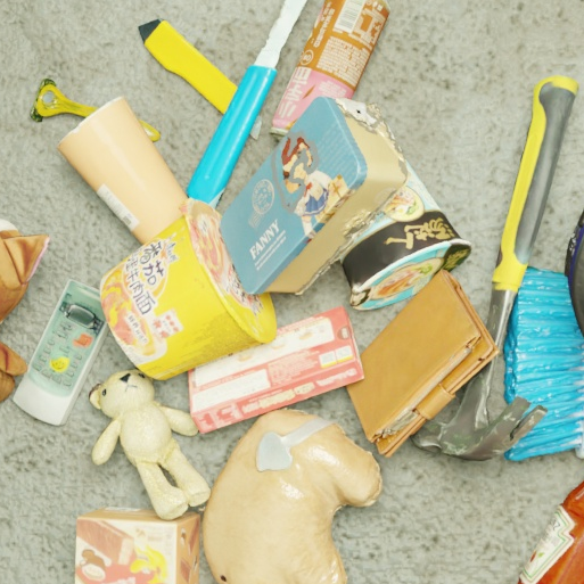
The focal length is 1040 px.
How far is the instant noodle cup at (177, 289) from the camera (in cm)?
91.7
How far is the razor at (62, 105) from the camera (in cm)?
100.8
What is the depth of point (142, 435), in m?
0.896
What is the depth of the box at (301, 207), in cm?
85.4
